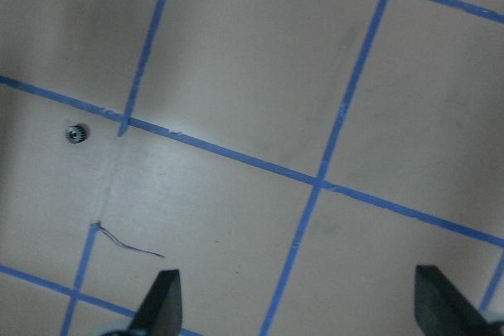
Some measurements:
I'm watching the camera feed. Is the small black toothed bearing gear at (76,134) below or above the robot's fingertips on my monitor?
above
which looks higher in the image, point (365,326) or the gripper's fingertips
the gripper's fingertips
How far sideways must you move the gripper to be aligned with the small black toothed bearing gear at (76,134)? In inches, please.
left by 9.7 inches
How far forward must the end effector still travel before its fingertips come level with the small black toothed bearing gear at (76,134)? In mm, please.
about 314 millimetres
